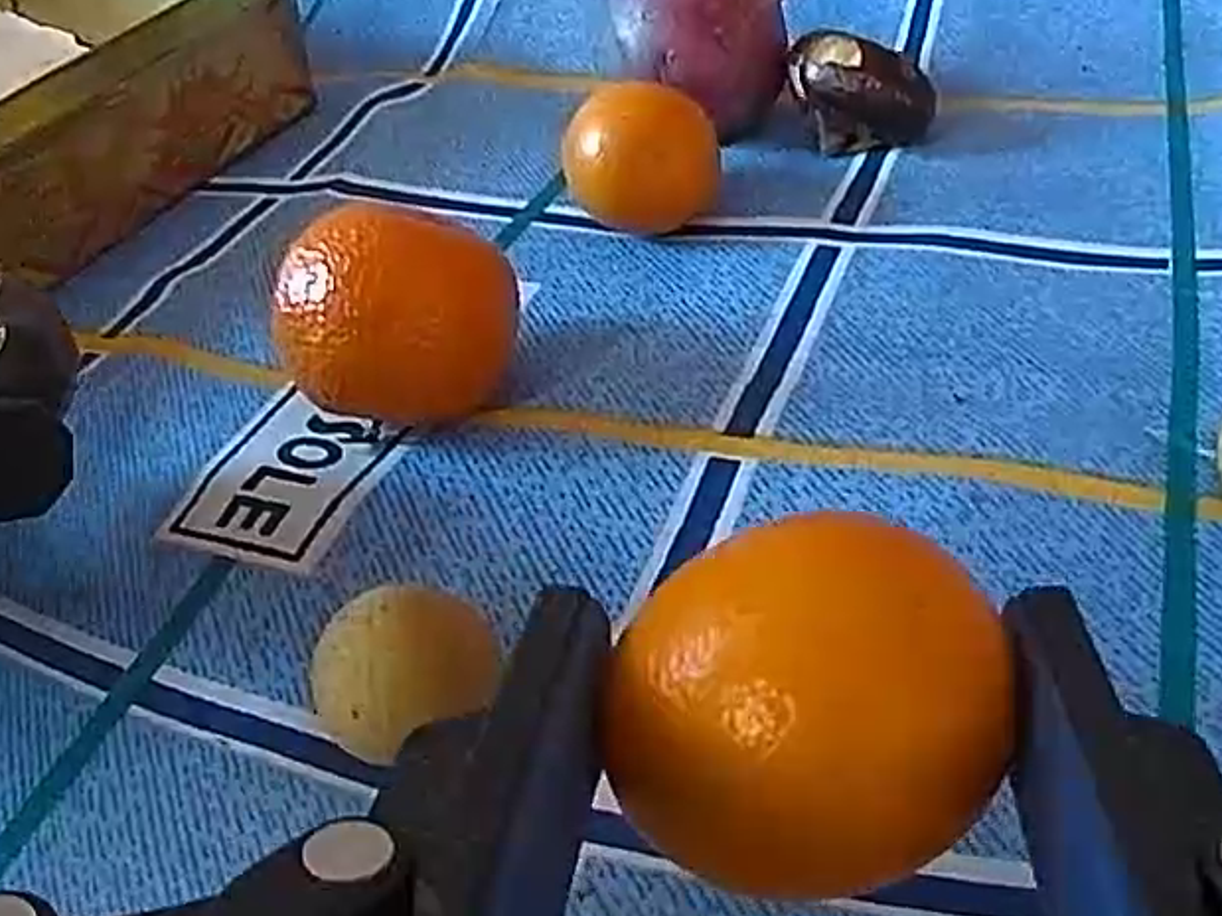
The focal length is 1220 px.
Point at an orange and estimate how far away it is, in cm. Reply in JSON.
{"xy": [812, 701], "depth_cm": 9.6}
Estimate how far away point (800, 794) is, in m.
0.094
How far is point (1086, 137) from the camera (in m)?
0.314
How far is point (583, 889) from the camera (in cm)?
14.0
